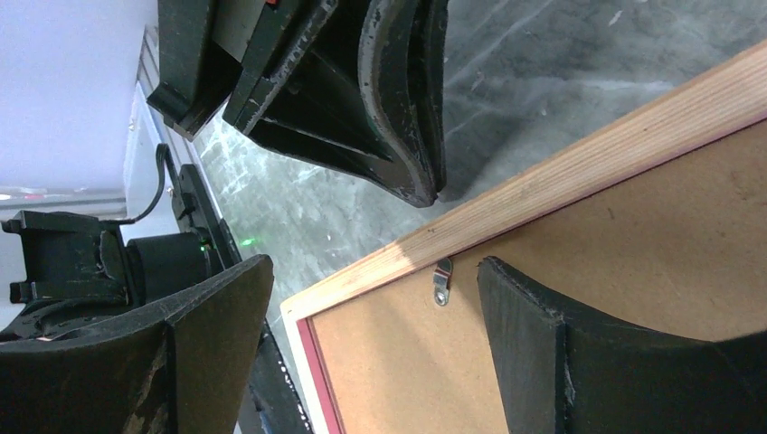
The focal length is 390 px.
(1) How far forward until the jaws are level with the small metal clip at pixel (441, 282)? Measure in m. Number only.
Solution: 0.005
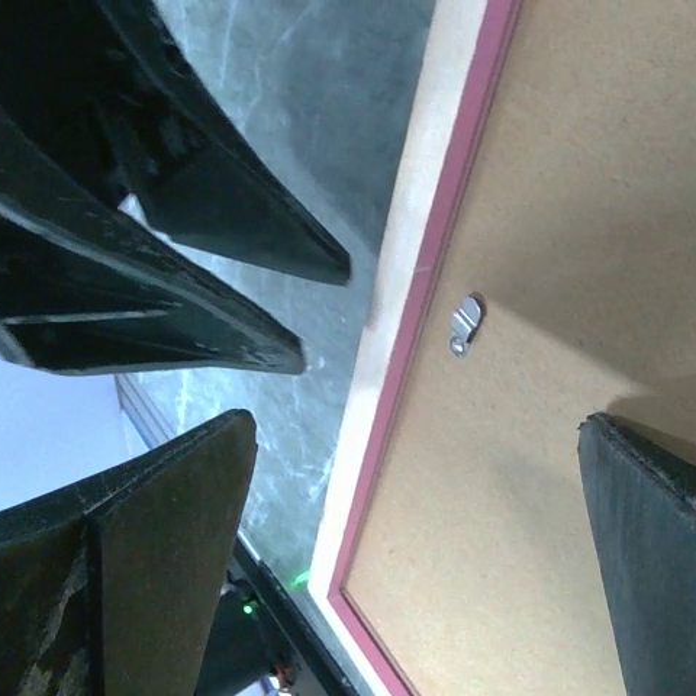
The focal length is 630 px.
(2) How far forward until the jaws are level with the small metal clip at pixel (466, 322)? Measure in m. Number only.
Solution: 0.036
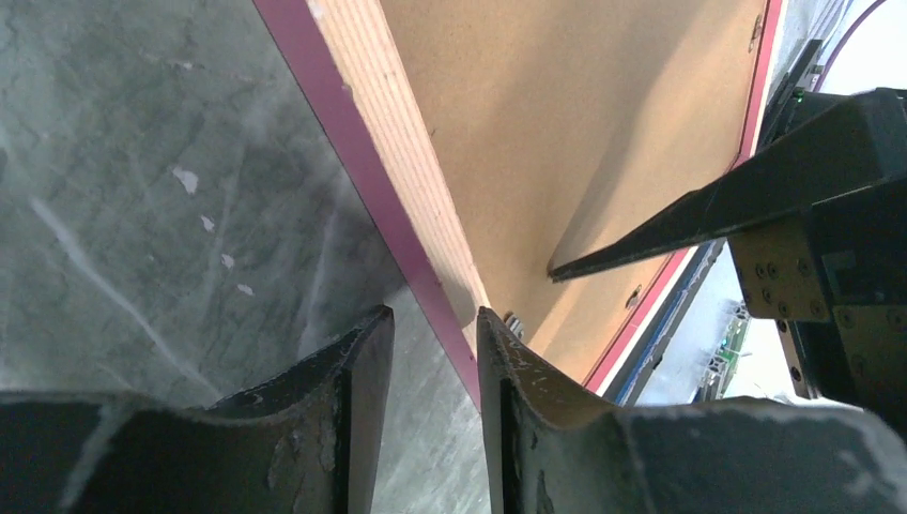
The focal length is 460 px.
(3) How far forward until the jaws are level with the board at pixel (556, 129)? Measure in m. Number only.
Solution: 0.067
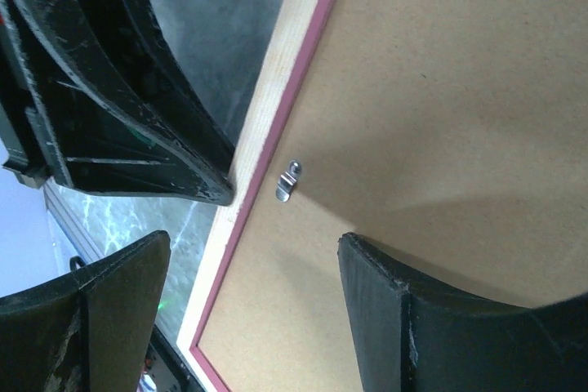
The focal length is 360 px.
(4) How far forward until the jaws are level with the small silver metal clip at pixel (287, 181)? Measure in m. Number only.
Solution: 0.031
